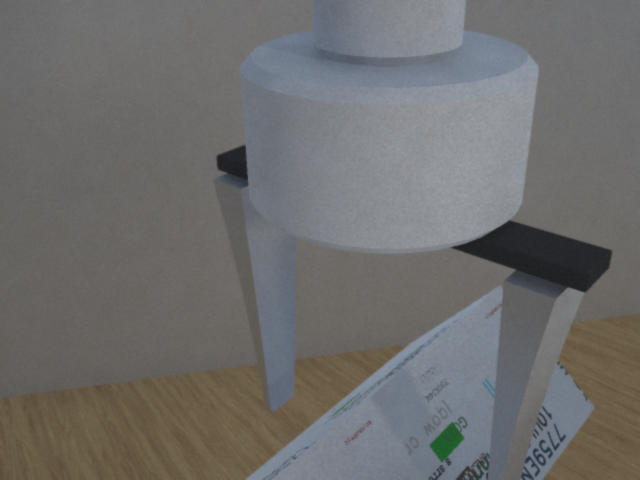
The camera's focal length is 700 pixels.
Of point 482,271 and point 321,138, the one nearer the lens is point 321,138.
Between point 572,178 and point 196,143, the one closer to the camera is point 196,143.
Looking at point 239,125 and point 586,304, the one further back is point 586,304.
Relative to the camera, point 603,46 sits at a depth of 319 centimeters.
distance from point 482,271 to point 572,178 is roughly 62 centimeters
